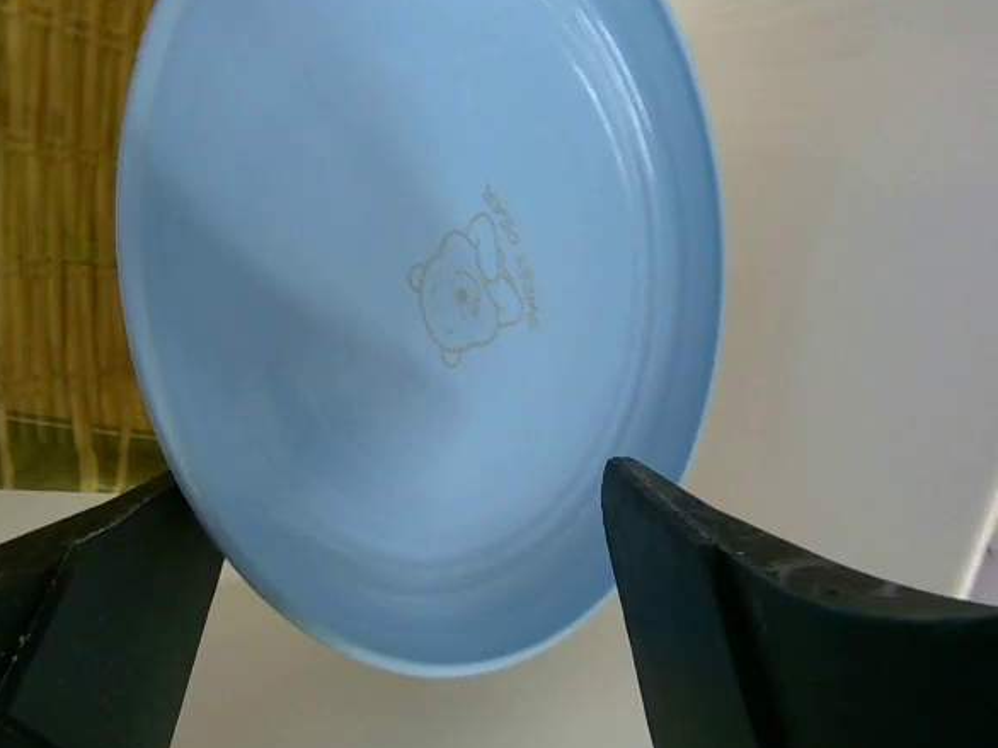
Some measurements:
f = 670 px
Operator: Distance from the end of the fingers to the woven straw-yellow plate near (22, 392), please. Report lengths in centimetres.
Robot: About 8.8 centimeters
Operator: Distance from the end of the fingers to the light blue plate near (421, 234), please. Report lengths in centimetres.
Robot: About 5.5 centimeters
